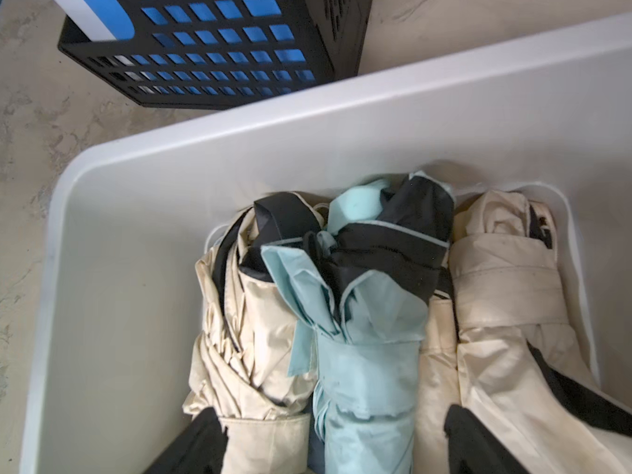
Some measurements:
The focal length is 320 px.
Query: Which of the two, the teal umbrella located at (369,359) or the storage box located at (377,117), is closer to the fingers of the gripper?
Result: the teal umbrella
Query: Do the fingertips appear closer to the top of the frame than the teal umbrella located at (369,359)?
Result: no
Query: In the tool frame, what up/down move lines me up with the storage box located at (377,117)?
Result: 0.075 m up
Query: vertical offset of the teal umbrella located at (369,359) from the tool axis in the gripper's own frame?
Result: 0.022 m down
